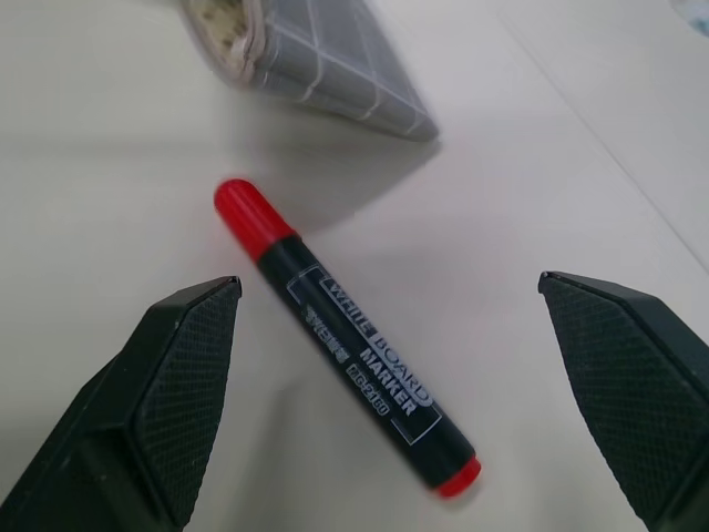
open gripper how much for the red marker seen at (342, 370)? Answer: ~0.017 m
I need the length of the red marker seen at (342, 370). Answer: ~0.123 m
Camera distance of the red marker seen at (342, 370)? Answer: ~0.132 m
